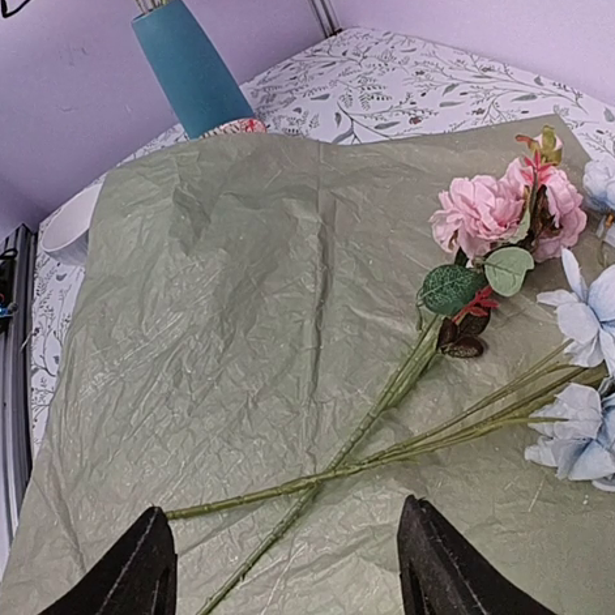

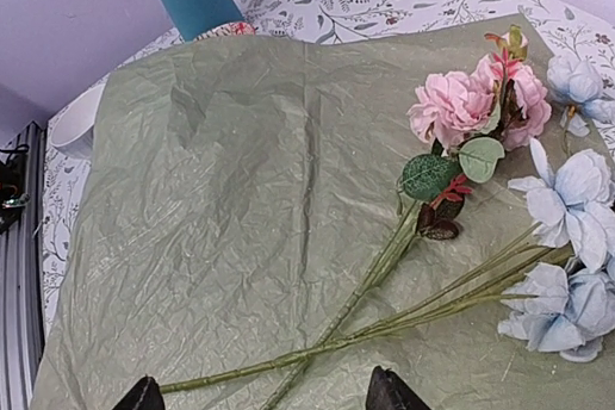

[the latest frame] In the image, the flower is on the right.
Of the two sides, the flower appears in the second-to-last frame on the right.
